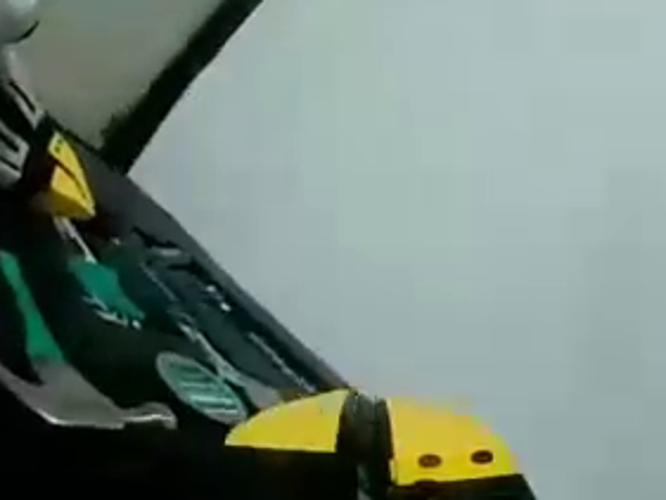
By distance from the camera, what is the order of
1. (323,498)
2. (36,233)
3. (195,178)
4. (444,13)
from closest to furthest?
(323,498)
(36,233)
(444,13)
(195,178)

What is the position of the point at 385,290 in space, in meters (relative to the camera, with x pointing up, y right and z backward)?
(-0.056, 0.070, -0.680)

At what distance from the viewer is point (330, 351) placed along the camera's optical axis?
2.253ft

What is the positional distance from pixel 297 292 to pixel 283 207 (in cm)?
14.2

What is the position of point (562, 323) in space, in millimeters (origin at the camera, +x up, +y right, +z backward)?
(-99, 280, -571)

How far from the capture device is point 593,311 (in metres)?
0.558

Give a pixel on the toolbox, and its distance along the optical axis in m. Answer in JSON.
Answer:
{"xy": [131, 335], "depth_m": 0.243}

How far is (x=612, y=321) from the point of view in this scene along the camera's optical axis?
0.544 metres

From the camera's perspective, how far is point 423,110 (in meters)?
0.733

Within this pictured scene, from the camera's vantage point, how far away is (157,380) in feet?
0.721

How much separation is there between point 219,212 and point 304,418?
76.9 cm

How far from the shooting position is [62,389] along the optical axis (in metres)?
0.159

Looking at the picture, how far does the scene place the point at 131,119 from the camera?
948 millimetres

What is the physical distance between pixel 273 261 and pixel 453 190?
29.0 cm

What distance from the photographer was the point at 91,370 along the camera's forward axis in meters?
0.185

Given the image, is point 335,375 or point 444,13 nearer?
point 335,375

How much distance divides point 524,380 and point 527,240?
18.2cm

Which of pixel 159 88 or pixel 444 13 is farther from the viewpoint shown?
pixel 159 88
